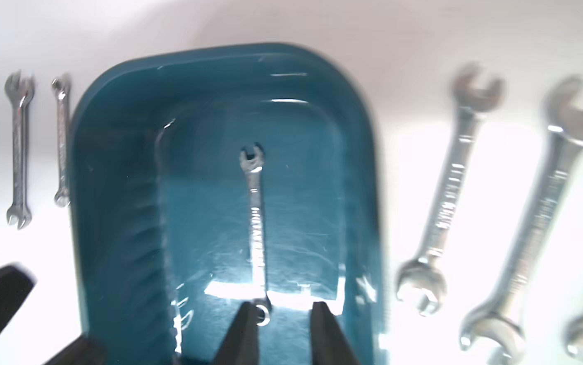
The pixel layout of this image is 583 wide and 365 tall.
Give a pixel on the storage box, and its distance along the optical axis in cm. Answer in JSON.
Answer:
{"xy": [106, 167], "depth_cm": 16.6}

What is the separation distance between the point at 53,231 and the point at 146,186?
112 millimetres

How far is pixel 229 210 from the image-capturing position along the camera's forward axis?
203 mm

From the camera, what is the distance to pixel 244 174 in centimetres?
19.8

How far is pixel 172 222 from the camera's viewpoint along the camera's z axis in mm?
210

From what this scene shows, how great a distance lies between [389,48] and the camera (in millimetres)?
177

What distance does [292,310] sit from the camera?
0.209 m

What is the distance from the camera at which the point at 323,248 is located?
200 mm

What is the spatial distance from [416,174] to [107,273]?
0.204 meters

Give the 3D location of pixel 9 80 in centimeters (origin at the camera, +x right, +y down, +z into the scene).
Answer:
(-23.9, -8.0, 21.8)

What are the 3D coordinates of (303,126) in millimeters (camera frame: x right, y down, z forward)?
(8, -36, 187)

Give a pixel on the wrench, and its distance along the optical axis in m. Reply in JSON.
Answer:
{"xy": [257, 227], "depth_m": 0.203}

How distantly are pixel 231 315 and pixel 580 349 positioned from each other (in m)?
0.225

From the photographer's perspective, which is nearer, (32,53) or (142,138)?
(142,138)

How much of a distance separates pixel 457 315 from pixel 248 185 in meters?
0.161

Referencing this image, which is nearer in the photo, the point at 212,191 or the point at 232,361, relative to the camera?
the point at 232,361

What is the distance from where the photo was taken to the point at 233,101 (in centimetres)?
19.0

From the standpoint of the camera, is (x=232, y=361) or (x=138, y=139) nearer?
(x=232, y=361)

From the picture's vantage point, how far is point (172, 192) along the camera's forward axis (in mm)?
207
